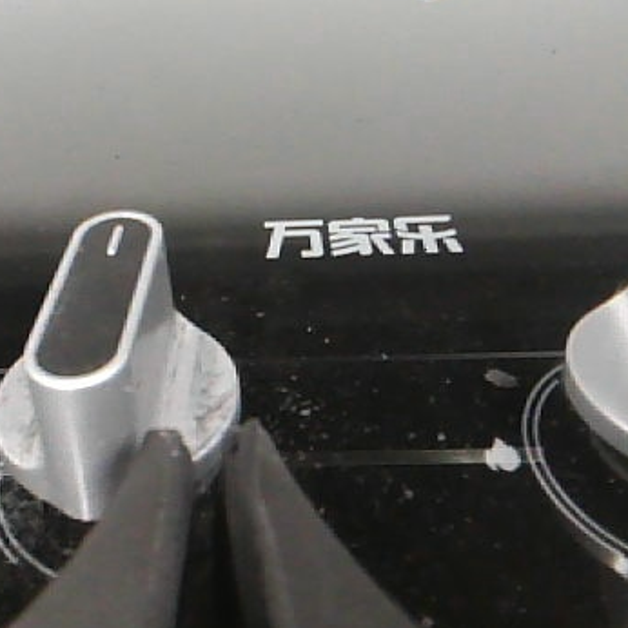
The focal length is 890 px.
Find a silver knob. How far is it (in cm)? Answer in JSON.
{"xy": [102, 340], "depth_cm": 13.7}
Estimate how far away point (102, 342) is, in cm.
13.7
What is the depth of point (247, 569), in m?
0.08
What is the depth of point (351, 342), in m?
0.19
